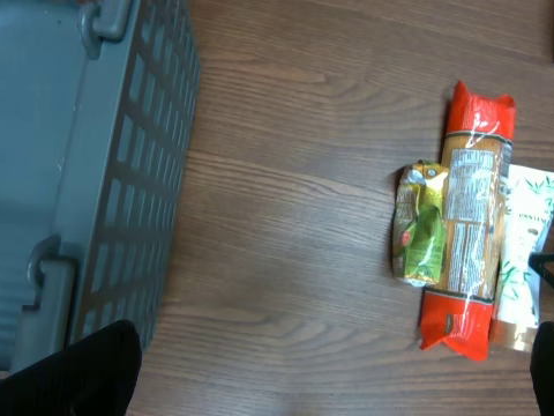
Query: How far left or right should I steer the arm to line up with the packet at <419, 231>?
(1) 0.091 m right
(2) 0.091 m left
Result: 1
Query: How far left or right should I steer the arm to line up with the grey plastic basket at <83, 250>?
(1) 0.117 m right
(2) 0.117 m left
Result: 2
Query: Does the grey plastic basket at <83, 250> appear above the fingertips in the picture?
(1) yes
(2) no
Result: 1
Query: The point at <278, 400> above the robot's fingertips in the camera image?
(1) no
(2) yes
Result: 1
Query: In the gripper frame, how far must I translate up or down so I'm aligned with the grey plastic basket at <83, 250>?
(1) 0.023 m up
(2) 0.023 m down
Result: 2
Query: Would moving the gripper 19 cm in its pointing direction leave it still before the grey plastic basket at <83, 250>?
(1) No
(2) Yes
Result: 1
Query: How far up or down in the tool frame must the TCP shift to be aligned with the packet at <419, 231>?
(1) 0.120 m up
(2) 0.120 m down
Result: 2
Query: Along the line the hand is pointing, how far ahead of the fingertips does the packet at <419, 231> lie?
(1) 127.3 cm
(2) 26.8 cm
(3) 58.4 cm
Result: 2
